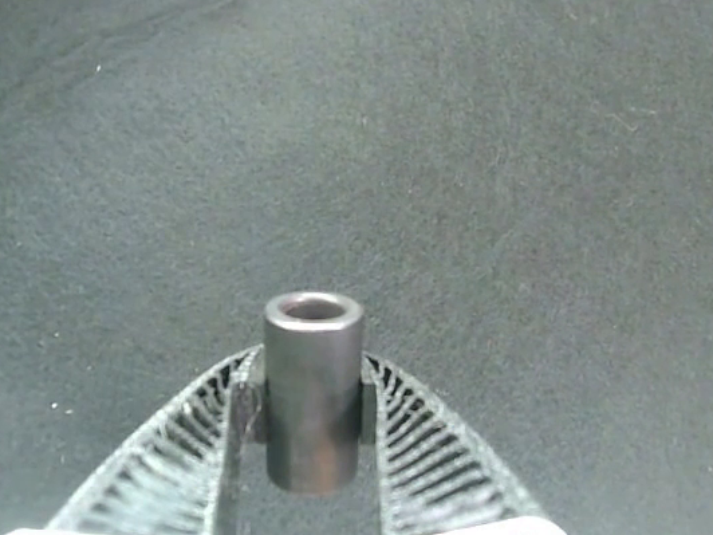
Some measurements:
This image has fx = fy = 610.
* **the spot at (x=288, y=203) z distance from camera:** 8 inches
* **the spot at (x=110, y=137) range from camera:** 8 inches
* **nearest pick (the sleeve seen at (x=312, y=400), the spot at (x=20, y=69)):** The sleeve seen at (x=312, y=400)
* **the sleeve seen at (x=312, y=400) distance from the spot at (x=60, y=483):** 3 inches
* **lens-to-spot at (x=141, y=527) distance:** 3 inches
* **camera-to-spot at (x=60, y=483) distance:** 6 inches
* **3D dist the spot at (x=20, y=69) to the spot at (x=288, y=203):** 4 inches
